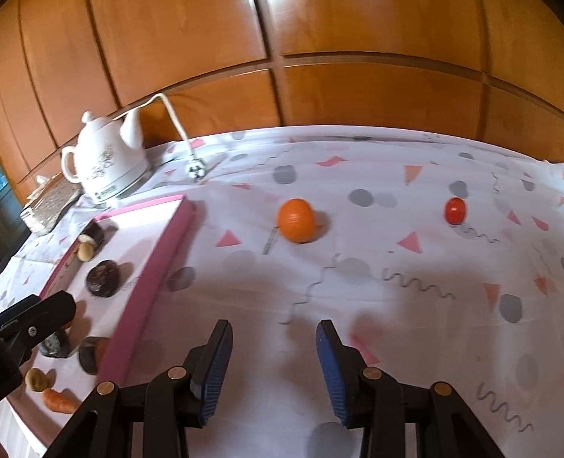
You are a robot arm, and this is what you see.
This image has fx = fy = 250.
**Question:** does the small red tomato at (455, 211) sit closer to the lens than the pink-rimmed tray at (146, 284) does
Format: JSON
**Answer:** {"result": false}

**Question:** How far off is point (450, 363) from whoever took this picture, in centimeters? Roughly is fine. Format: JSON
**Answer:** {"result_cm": 12}

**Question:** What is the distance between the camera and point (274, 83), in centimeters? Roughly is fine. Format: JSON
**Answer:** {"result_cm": 40}

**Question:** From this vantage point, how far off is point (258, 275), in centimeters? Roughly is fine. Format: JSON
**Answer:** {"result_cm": 21}

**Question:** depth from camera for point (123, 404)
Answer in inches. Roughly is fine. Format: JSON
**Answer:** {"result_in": 2}

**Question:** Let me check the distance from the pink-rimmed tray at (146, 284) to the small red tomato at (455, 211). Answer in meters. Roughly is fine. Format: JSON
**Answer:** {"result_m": 0.32}

